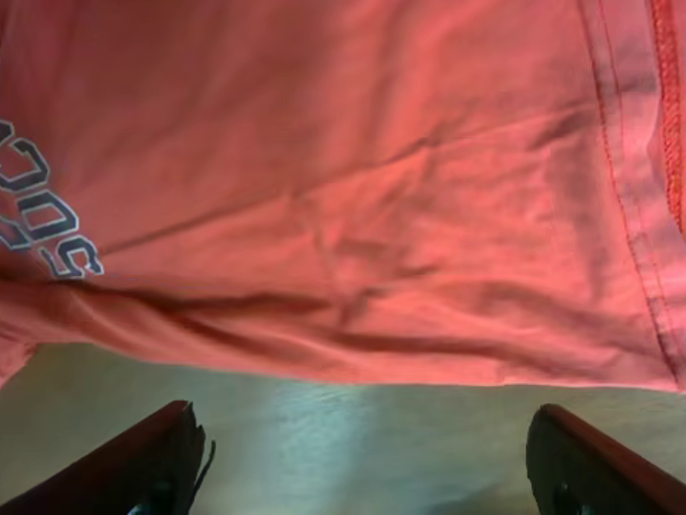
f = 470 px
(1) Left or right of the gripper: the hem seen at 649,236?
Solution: Right!
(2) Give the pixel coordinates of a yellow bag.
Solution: This photo doesn't show any yellow bag.
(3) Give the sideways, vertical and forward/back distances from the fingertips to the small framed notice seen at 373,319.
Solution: I don't see any small framed notice in this image.
